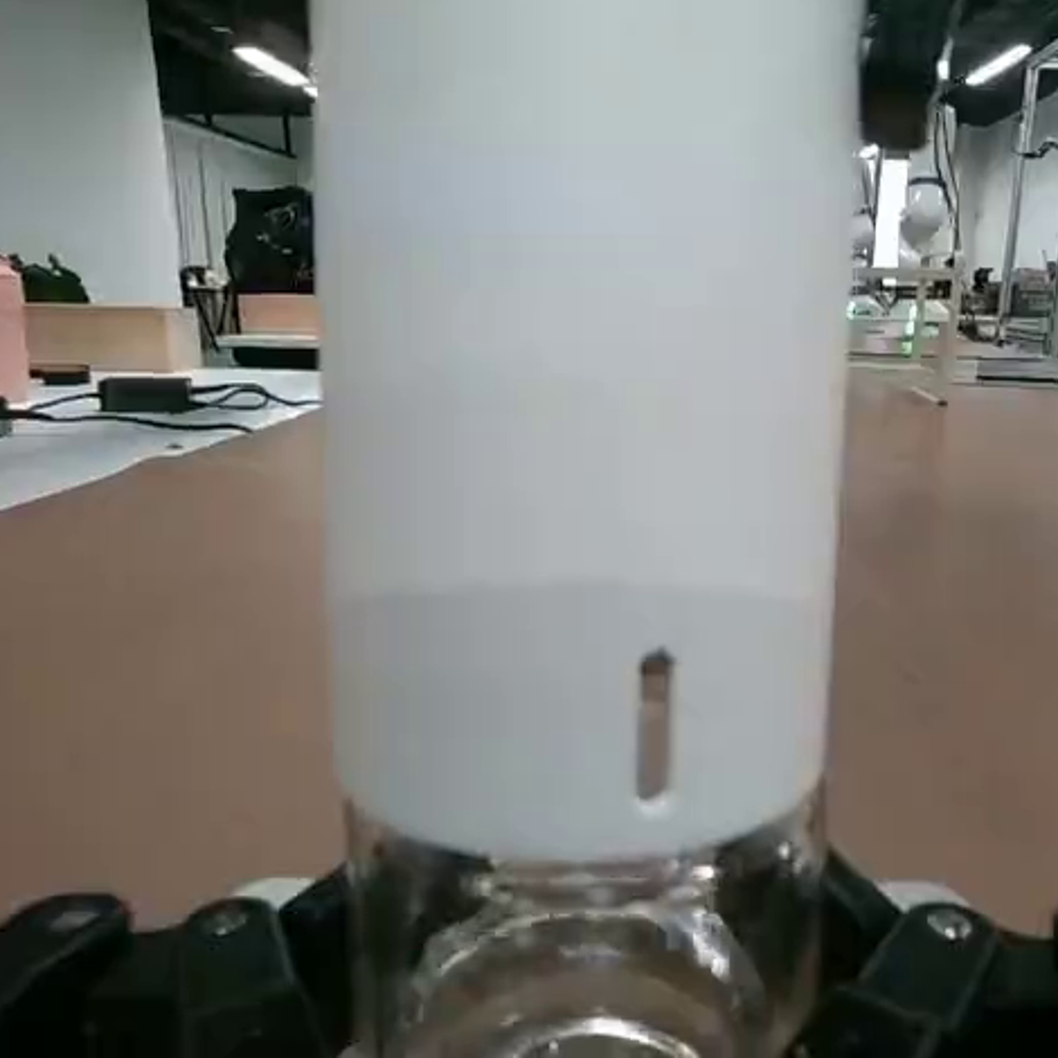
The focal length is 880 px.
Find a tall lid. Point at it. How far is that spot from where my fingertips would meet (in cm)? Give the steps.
Where the fingertips would meet: at (615, 813), depth ≈ 15.6 cm
Tall lid: at (588, 381), depth ≈ 7.8 cm
Ahead = object depth - fingertip depth = 7.8 - 15.6 = -7.8 cm
Right of the fingertips ≈ 0.2 cm
Down from the fingertips ≈ -6.4 cm
Straight-line distance = √(ahead² + right² + down²) = √((-7.8)² + 0.2² + (-6.4)²) = 10.1 cm
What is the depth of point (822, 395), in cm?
9.1
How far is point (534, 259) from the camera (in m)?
0.077
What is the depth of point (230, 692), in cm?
28.5
